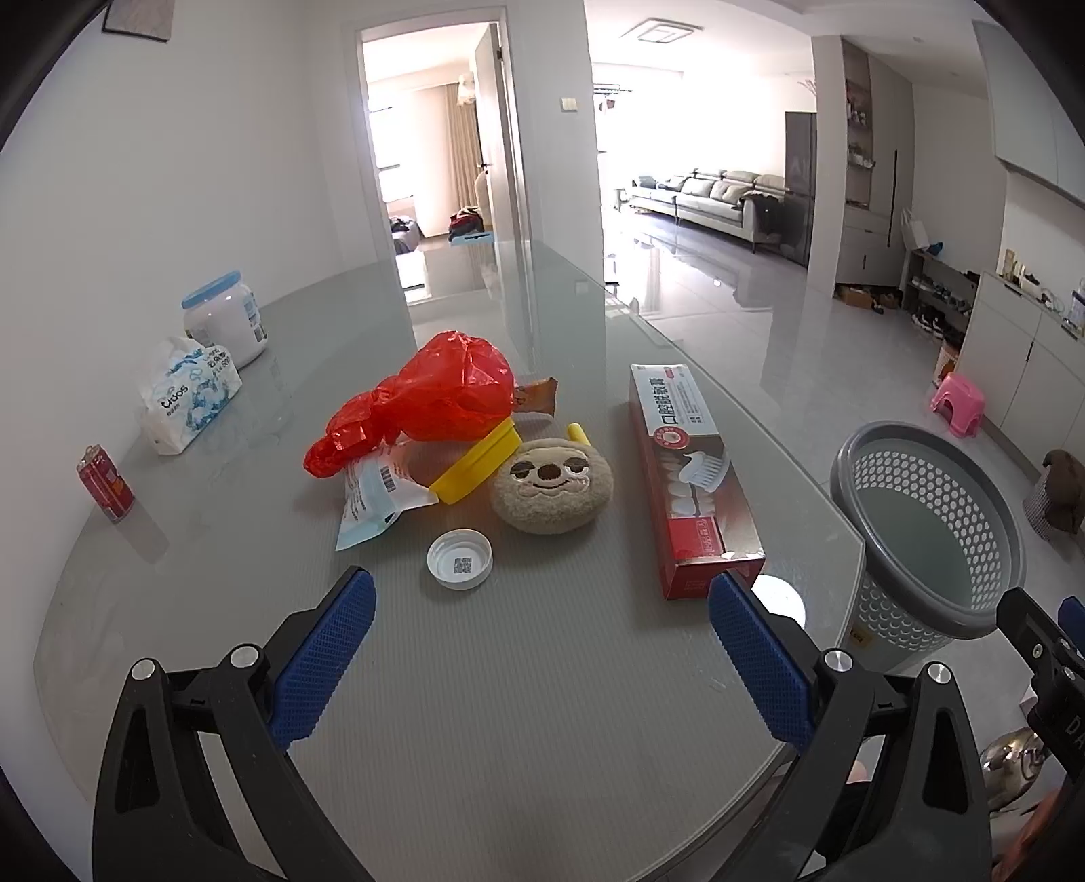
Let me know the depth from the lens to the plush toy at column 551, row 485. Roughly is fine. 0.24m
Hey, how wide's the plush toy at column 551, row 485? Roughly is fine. 0.07m
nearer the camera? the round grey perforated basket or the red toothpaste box the red toothpaste box
